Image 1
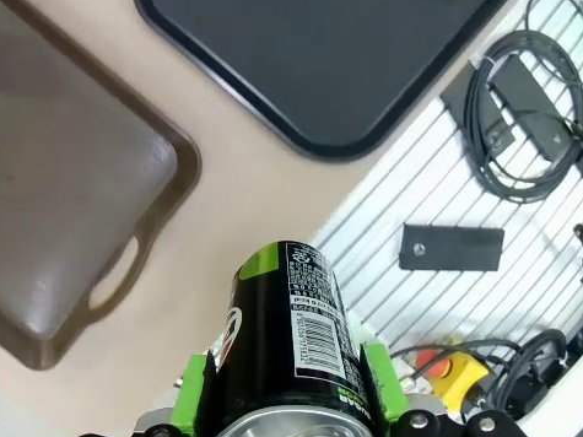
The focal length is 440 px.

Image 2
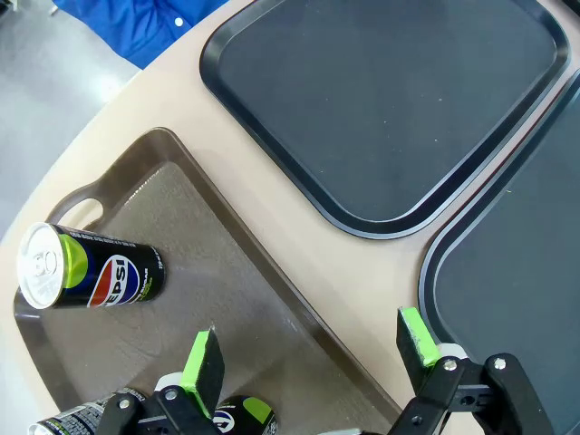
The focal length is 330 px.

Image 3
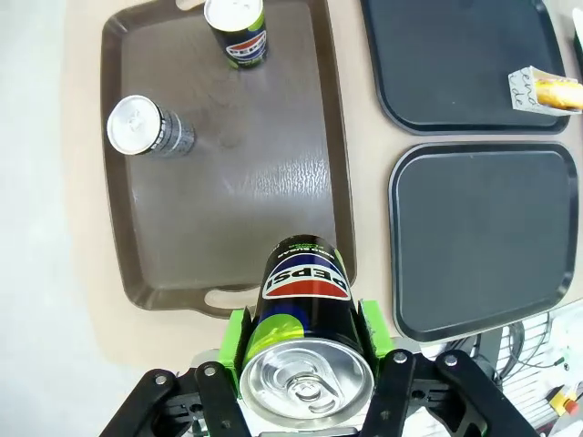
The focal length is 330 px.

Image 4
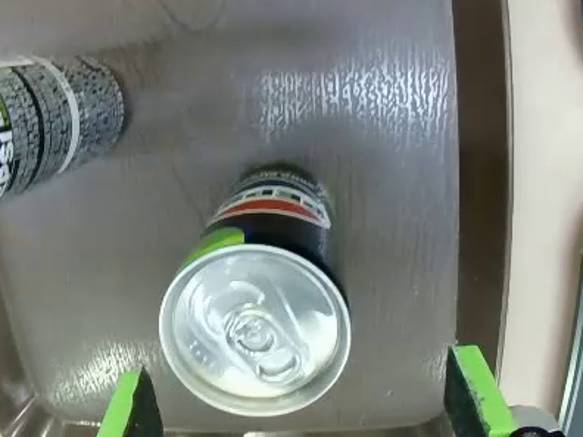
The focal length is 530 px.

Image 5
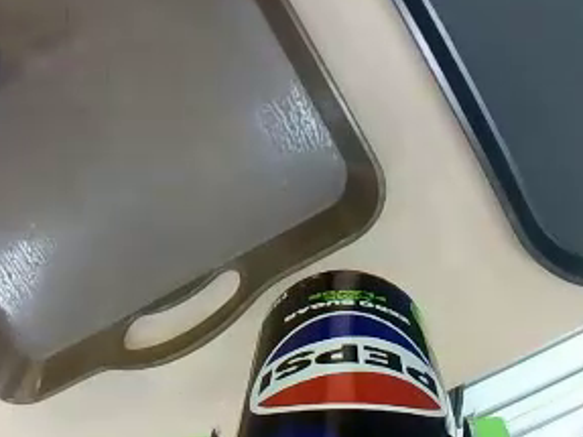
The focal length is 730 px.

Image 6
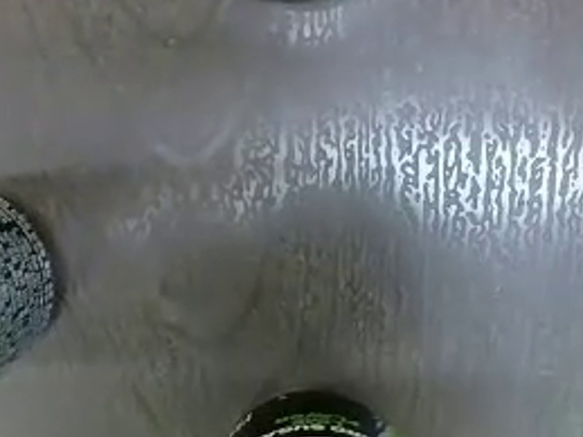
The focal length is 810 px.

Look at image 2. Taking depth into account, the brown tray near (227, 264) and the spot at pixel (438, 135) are 19.8 centimeters apart.
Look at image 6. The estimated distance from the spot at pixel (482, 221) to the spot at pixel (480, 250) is 0.8 centimeters.
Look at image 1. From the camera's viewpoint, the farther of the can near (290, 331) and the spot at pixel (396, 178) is the spot at pixel (396, 178).
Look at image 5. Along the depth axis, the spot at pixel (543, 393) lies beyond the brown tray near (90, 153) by 13.7 centimeters.
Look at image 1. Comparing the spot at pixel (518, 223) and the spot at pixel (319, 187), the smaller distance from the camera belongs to the spot at pixel (319, 187).
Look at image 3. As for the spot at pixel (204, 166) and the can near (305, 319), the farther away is the spot at pixel (204, 166).
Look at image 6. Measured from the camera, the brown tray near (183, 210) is 21.4 centimeters away.
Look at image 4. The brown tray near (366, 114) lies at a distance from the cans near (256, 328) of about 13.3 centimeters.
